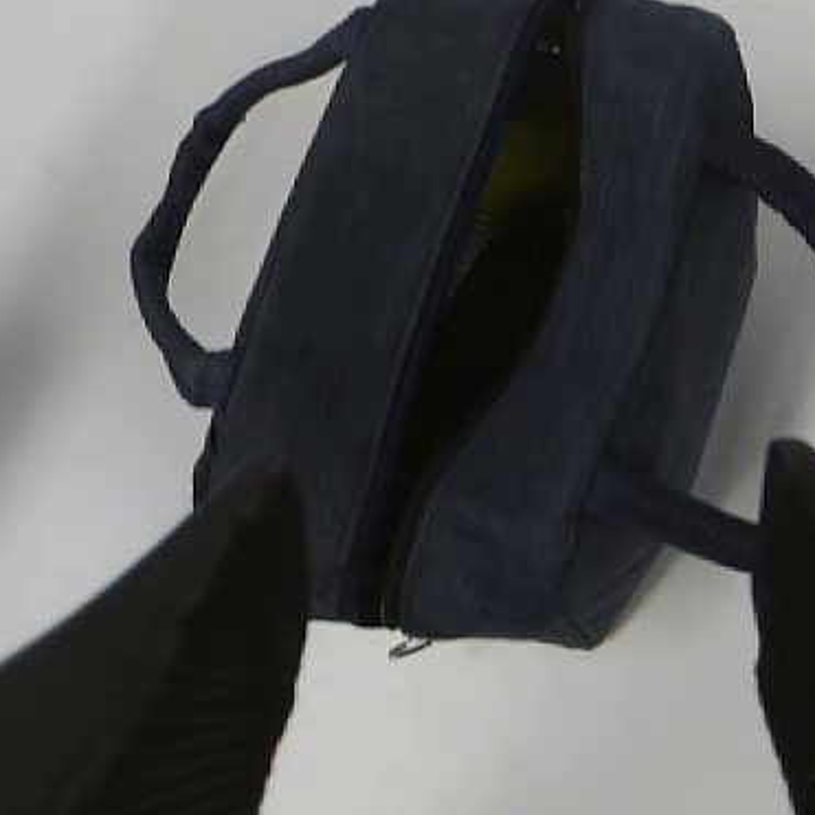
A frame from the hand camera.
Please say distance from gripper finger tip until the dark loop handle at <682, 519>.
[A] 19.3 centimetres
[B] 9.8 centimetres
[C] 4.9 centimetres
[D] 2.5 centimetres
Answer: A
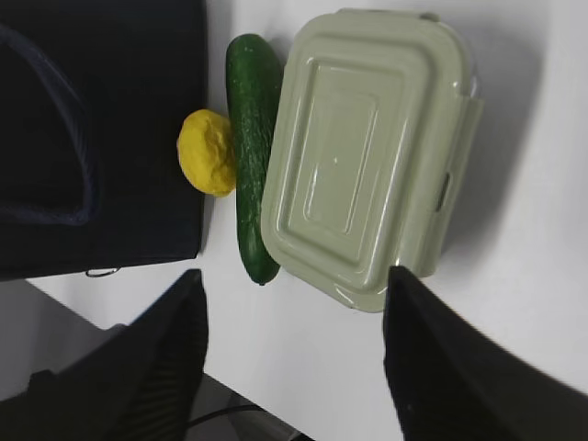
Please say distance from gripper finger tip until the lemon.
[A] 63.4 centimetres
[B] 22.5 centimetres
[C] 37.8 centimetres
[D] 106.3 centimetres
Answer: B
